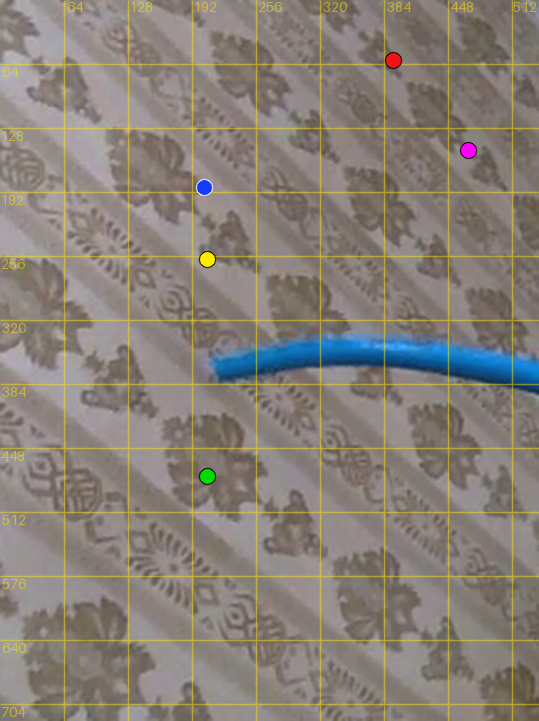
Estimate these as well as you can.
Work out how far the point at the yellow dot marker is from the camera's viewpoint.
Around 0.642 meters
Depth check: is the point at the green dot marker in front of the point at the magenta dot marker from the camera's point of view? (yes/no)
Yes
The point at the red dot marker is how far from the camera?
Around 0.849 meters
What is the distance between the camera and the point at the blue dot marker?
Around 0.667 meters
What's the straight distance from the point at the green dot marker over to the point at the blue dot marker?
Around 0.204 meters
